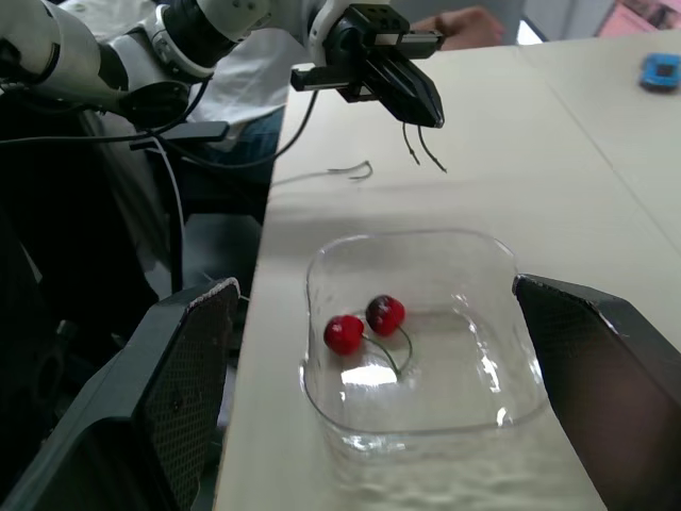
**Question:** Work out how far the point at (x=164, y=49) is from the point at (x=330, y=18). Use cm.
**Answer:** 16 cm

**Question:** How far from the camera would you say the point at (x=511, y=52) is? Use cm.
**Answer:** 69 cm

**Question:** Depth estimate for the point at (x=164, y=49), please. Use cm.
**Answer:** 35 cm

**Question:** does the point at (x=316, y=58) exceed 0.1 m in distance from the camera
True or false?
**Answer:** True

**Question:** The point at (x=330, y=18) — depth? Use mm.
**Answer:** 290 mm

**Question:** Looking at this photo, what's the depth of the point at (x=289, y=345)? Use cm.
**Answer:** 35 cm

